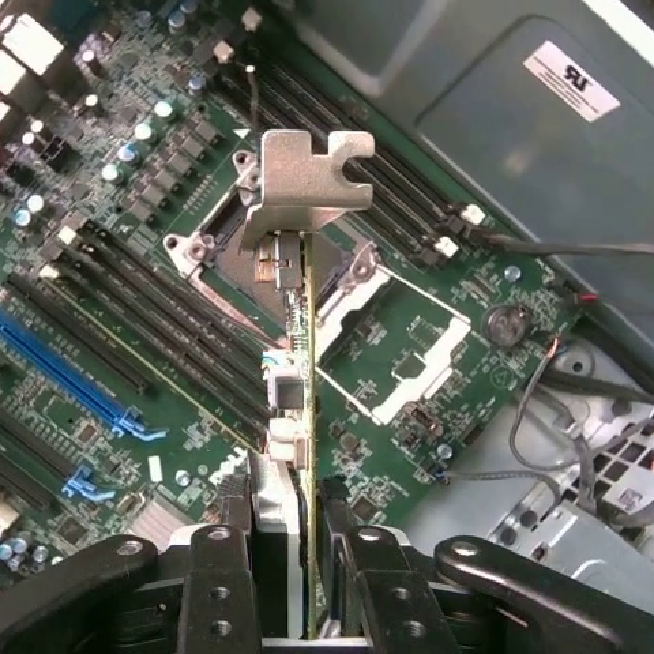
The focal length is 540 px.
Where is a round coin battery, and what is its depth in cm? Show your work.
Position in the image: (503, 323)
Endpoints: (489, 341), (525, 305)
Size in the image = sqrt((525 - 489)**2 + (341 - 305)**2) = 51 px
Physical size ~ 2.7 cm
Distance = focal length * physical size / size in the image = 540 * 2.7 / 51 = 28.6 cm
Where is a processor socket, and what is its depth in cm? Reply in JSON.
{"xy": [330, 262], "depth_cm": 27.6}
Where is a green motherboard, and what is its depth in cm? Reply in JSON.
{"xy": [90, 271], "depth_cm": 27.4}
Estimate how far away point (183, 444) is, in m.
0.285
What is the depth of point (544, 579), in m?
0.092
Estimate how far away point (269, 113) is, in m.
0.271
